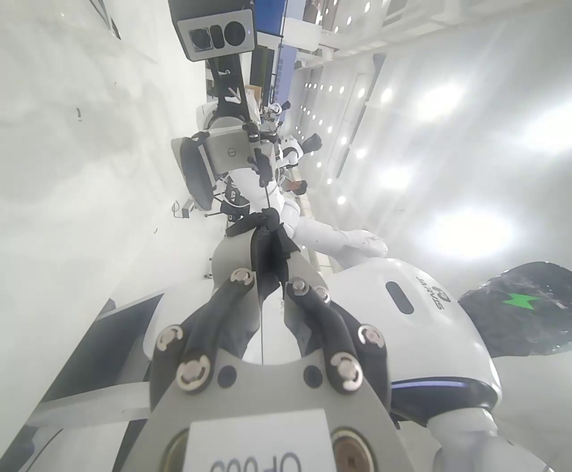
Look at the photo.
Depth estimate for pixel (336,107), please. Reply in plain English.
Roughly 589 centimeters.

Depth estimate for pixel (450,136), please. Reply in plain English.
Roughly 384 centimeters.

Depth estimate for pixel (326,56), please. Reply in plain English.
Roughly 556 centimeters.

